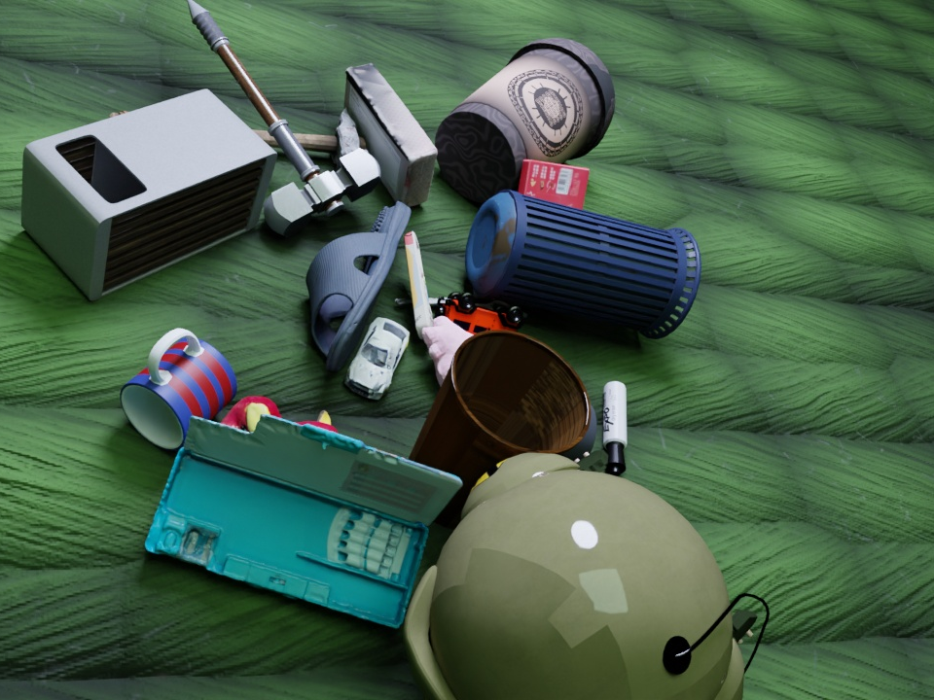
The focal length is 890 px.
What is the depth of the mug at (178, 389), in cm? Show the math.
Opposite edges: (135, 430), (216, 349)
Actual span across the view: about 10.3 cm
Span in the image = sqrt((216 - 135)^2 + (430 - 349)^2) = 115 px
Depth = focal length * actual span / span in the image = 890 * 10.3 / 115 = 79.7 cm
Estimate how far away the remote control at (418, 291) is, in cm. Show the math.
Opposite edges: (408, 231), (422, 338)
Actual span across the view: about 12.2 cm
Span in the image = sqrt((422 - 408)^2 + (338 - 231)^2) = 108 px
Depth = focal length * actual span / span in the image = 890 * 12.2 / 108 = 100.5 cm
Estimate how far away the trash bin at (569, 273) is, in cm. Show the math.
Opposite edges: (468, 239), (697, 291)
Actual span across the view: about 28.1 cm
Span in the image = sqrt((697 - 468)^2 + (291 - 239)^2) = 235 px
Depth = focal length * actual span / span in the image = 890 * 28.1 / 235 = 106.4 cm
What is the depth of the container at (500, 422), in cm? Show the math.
Opposite edges: (411, 459), (573, 369)
Actual span across the view: about 17.4 cm
Span in the image = sqrt((573 - 411)^2 + (459 - 369)^2) = 185 px
Depth = focal length * actual span / span in the image = 890 * 17.4 / 185 = 83.7 cm
